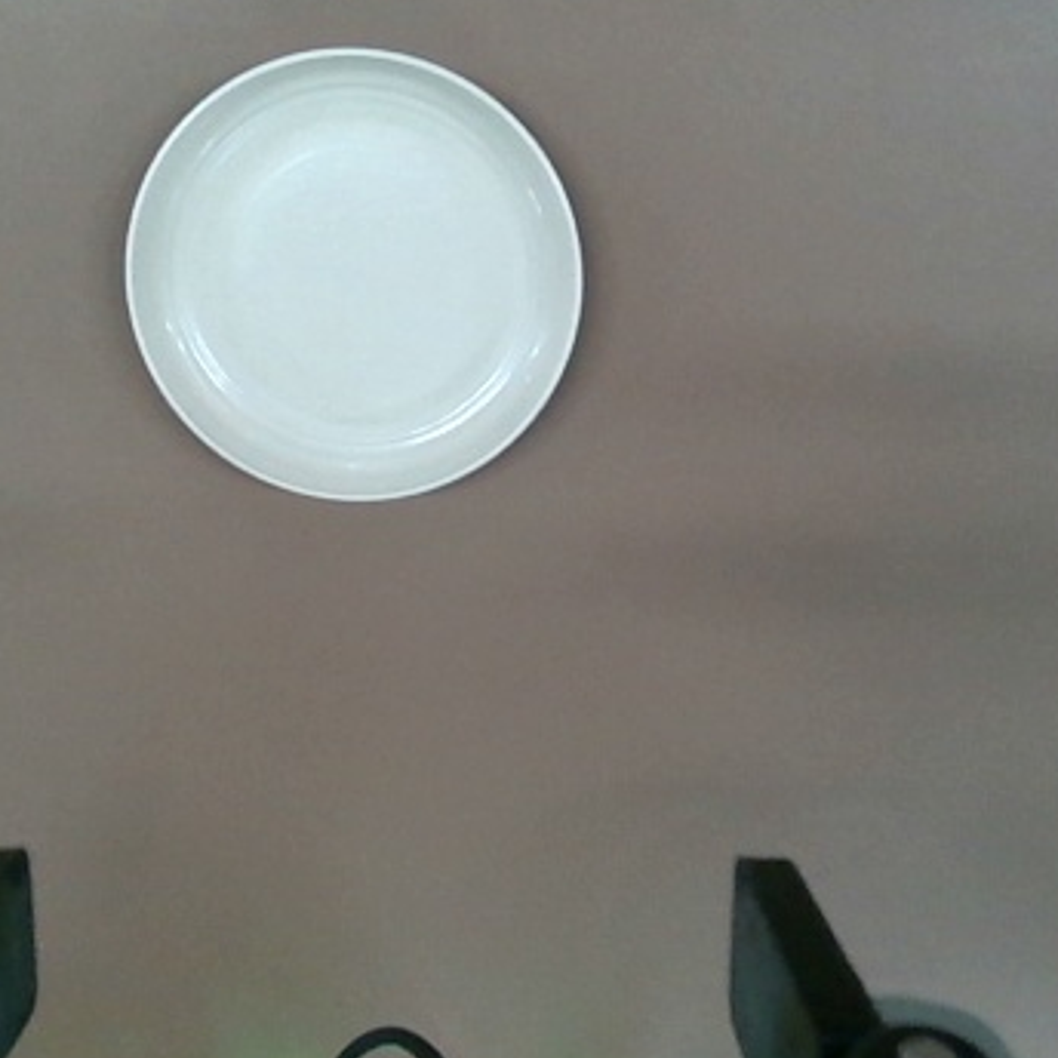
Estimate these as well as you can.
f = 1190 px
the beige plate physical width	7.8 inches.
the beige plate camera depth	21.1 inches.
